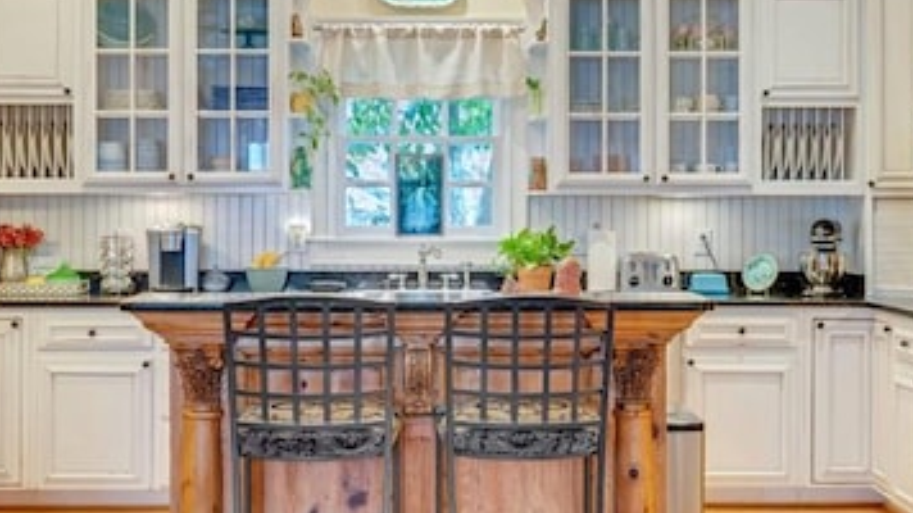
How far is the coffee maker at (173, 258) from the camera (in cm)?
618.4
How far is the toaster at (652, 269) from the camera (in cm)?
624.6
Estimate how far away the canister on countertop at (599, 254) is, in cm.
577.0
